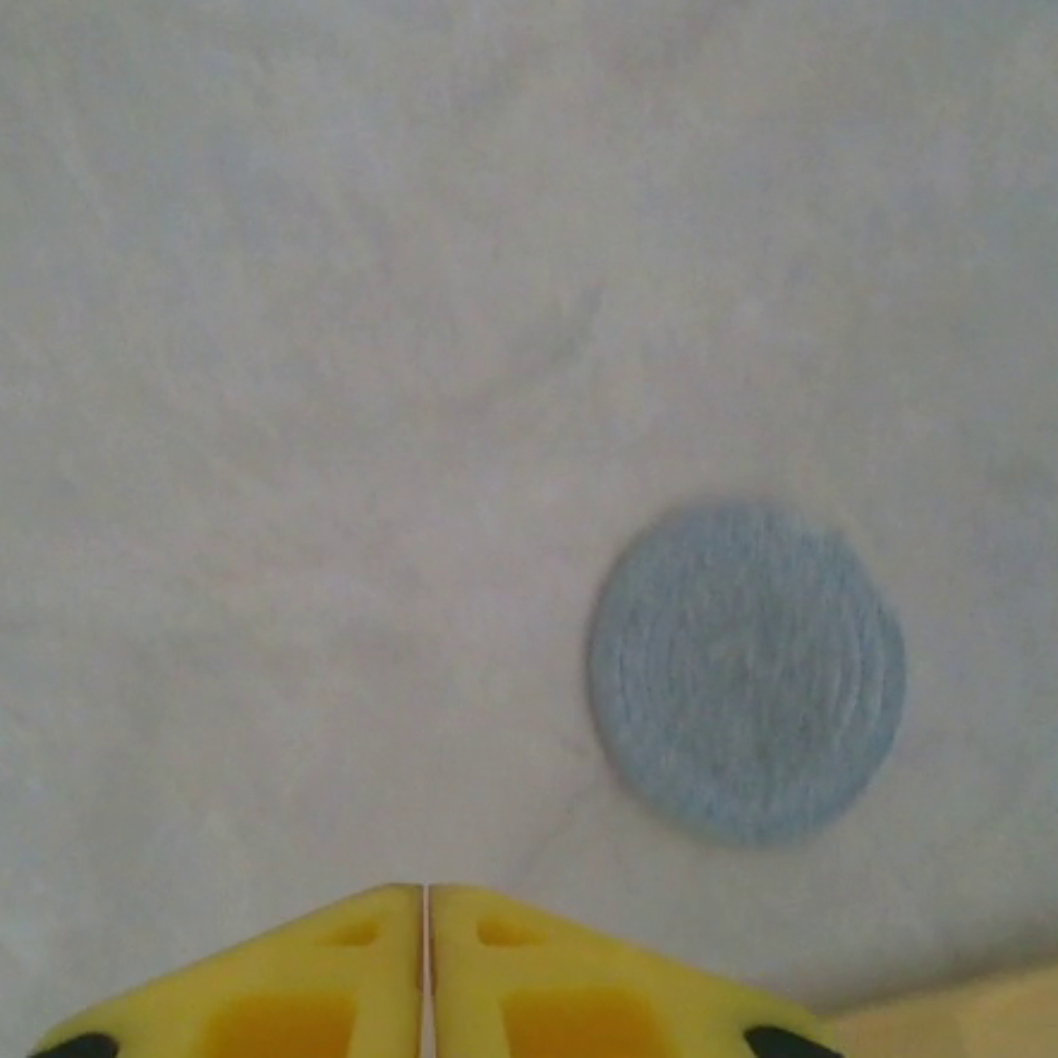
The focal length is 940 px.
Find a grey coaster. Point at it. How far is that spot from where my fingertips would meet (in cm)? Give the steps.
Where the fingertips would meet: at (427, 933), depth ≈ 9.3 cm
Grey coaster: at (745, 652), depth ≈ 29.3 cm
Forward = object depth - fingertip depth = 29.3 - 9.3 = 20.0 cm
Right of the fingertips ≈ 10.1 cm
Down from the fingertips ≈ -1.2 cm
Distance = sqrt(forward^2 + right^2 + down^2) = sqrt(20.0^2 + 10.1^2 + (-1.2)^2) = 22.4 cm
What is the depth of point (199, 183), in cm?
26.0
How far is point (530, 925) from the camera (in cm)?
8.0
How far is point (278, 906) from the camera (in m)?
0.25
